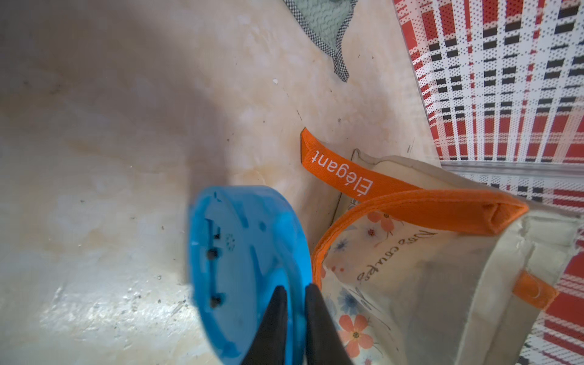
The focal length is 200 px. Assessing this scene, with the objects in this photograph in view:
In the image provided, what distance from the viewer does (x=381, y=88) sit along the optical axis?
39.9cm

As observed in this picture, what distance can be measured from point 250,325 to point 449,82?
2.368 feet

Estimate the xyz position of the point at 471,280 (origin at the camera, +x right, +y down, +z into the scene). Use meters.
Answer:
(0.115, 0.061, 0.134)

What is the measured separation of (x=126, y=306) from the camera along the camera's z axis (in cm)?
15.1

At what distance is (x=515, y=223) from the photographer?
146 millimetres

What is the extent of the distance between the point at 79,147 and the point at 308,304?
0.16m

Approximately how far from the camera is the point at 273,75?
222 millimetres

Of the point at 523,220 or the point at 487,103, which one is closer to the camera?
the point at 523,220

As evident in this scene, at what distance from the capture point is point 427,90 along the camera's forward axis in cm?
61.8

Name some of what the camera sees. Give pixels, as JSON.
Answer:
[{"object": "blue alarm clock", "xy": [246, 269]}]

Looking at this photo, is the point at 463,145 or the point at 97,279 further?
the point at 463,145

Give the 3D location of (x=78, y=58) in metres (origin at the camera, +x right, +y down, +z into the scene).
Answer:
(-0.131, -0.068, 0.123)

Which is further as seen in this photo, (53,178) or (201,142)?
(201,142)

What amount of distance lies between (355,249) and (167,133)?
199mm

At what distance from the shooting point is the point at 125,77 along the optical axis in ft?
0.46

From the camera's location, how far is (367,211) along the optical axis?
7.76 inches

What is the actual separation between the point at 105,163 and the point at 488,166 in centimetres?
104.9

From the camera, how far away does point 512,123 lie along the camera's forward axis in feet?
1.95
